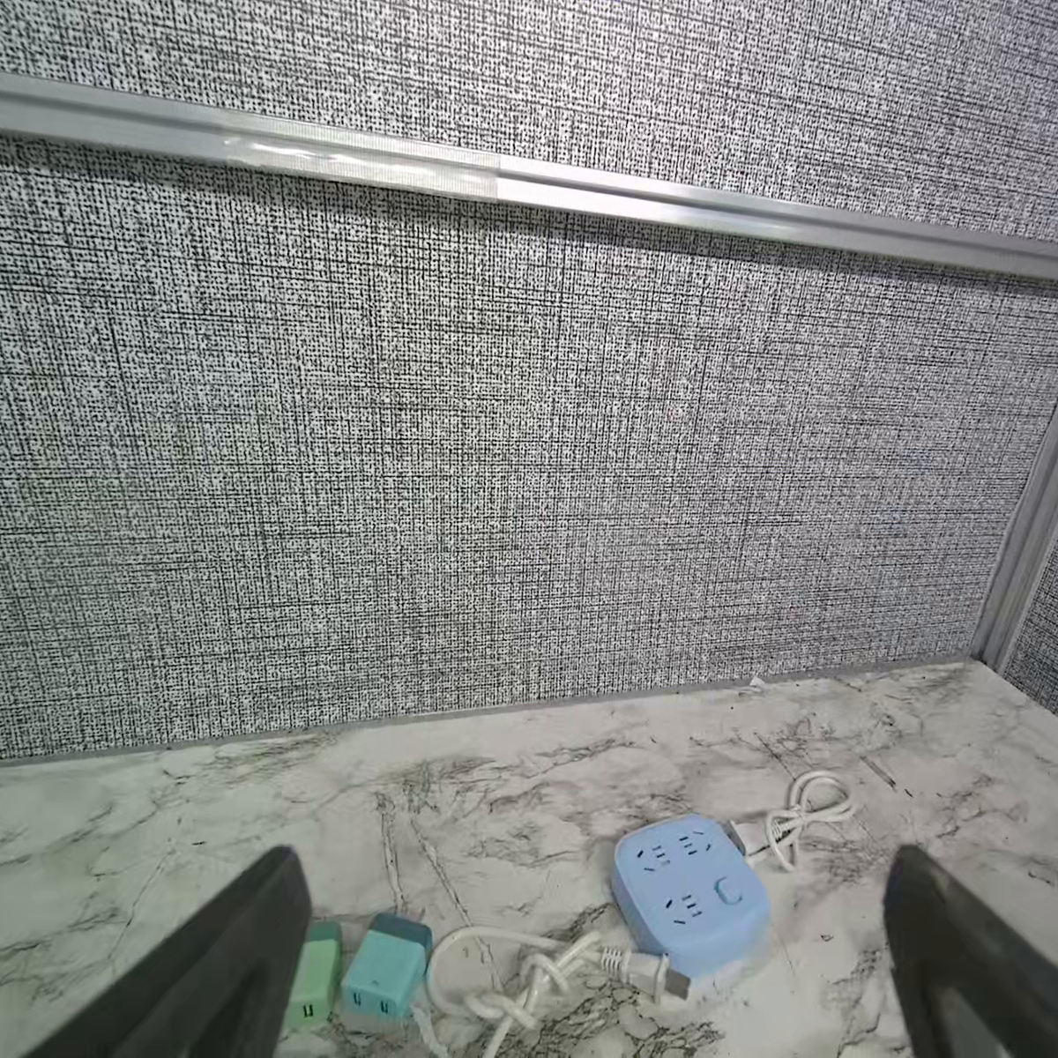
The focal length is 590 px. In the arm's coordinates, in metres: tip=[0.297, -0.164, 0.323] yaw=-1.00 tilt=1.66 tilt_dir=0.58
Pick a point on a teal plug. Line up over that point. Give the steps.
Teal plug: pixel (379, 986)
Spot straight below the gripper: below the picture
Gap right in the picture ≈ -0.091 m
Gap up in the picture ≈ 0.164 m
Picture right, in the arm's axes = (cos(yaw), sin(yaw)) = (cos(-1.00), sin(-1.00)) = (0.540, -0.841)
Picture up, in the arm's axes = (-sin(yaw), cos(yaw)) = (0.841, 0.540)
Move = gap right · picture right + gap up · picture up = -0.091 · (0.540, -0.841) + 0.164 · (0.841, 0.540) = (0.089, 0.165) m
New position = tip + move = (0.297, -0.164) + (0.089, 0.165) = (0.386, 0.001) m
Length of the move = √(0.089² + 0.165²) = 0.187 m
Lined up before the move (within 0.02 m)? 0.187 ≥ 0.02, so no
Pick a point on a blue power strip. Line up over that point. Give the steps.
Blue power strip: pixel (684, 883)
Spot straight below the gripper: below the picture
Gap right in the picture ≈ 0.102 m
Gap up in the picture ≈ 0.237 m
Picture right, in the arm's axes = (cos(yaw), sin(yaw)) = (cos(-1.00), sin(-1.00)) = (0.540, -0.841)
Picture up, in the arm's axes = (-sin(yaw), cos(yaw)) = (0.841, 0.540)
Move = gap right · picture right + gap up · picture up = 0.102 · (0.540, -0.841) + 0.237 · (0.841, 0.540) = (0.254, 0.042) m
New position = tip + move = (0.297, -0.164) + (0.254, 0.042) = (0.551, -0.122) m
Length of the move = √(0.254² + 0.042²) = 0.257 m
Lined up before the move (within 0.02 m)? 0.257 ≥ 0.02, so no
